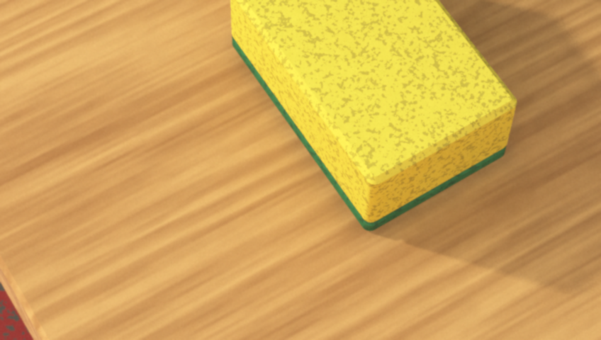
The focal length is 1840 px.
> How far from the camera would you say the spot at pixel [480, 133] is?
A) 0.619m B) 0.309m
A) 0.619m
> Checking: how far is the spot at pixel [480, 133] from the spot at pixel [203, 182]?
A) 0.047m B) 0.099m
B) 0.099m
> Tell me the distance between the camera and the spot at pixel [395, 160].
A) 0.377m B) 0.605m
B) 0.605m
> Where along the depth axis is the spot at pixel [591, 188], counting from the camera?
A) 0.644m B) 0.316m
A) 0.644m
